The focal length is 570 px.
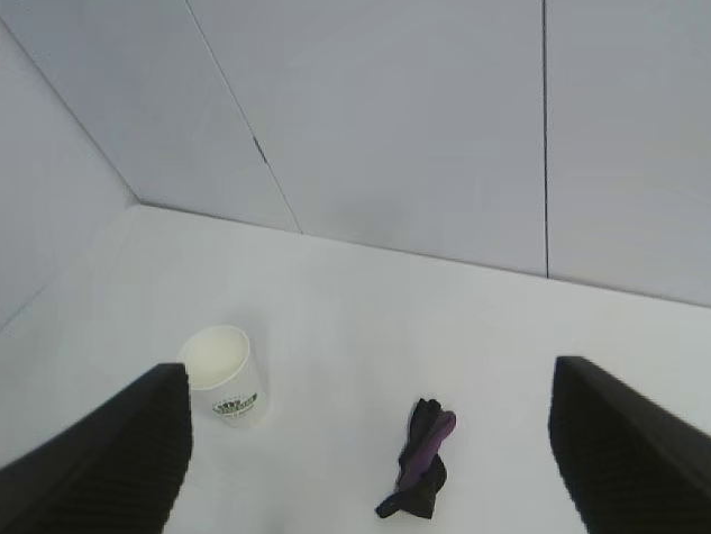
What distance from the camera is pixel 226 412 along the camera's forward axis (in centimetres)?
64.3

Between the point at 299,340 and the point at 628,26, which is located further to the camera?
the point at 299,340

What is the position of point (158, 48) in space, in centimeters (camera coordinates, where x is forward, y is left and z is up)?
(73.3, 24.9, 27.7)

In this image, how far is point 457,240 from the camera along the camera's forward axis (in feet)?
2.588

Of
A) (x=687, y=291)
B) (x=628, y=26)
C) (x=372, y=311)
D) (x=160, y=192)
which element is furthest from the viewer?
(x=160, y=192)

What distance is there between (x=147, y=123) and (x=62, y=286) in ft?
1.048

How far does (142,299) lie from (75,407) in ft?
0.631

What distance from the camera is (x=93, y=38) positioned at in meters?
0.771

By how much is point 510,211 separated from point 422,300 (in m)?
0.177

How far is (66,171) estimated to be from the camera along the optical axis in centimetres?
100.0

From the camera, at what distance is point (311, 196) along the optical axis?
850mm

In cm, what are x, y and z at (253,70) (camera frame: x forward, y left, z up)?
(69.1, 12.3, 23.7)

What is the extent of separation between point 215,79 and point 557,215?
456 millimetres

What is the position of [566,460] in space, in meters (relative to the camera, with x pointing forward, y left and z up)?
(0.115, -0.042, -0.038)

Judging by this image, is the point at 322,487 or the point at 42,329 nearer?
the point at 322,487

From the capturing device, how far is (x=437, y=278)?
0.822 metres

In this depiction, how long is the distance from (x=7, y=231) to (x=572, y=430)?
102.2 centimetres

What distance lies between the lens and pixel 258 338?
0.803 m

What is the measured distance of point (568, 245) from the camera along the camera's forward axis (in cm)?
70.5

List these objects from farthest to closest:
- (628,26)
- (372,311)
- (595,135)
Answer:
(372,311) → (595,135) → (628,26)

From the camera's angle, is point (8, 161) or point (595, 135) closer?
point (595, 135)

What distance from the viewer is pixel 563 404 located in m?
0.115

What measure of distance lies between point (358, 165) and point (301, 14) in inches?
8.33
